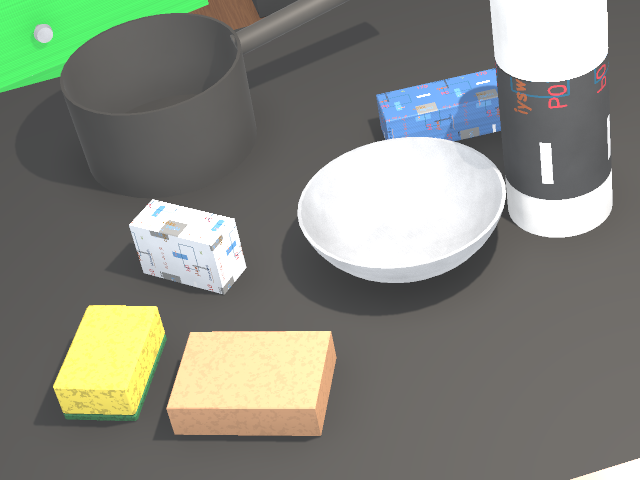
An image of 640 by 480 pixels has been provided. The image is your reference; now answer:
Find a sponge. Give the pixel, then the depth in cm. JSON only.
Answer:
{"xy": [110, 363], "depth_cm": 108.6}

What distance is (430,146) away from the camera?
1.224 meters

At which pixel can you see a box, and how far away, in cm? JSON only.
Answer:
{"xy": [253, 383], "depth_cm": 105.6}

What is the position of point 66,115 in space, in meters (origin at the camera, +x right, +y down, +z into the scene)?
(-0.257, -0.126, 1.435)

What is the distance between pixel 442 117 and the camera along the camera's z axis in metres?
1.281

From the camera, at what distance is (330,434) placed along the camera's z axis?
1.046 m

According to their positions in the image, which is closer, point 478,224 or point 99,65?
point 478,224

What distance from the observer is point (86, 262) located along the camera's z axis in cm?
124.7

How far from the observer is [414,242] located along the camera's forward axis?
1193 mm

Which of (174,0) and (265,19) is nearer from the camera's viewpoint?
(265,19)

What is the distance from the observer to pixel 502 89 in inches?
43.88

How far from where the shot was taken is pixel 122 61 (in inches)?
54.58

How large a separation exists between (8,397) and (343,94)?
460 millimetres

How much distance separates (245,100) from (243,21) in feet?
6.994

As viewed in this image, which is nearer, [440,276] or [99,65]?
[440,276]

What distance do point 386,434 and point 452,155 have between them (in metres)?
0.287

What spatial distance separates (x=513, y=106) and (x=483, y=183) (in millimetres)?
100

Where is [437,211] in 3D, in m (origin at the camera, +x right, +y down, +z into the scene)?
(0.101, -0.024, 1.218)

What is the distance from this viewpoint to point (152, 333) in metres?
1.119
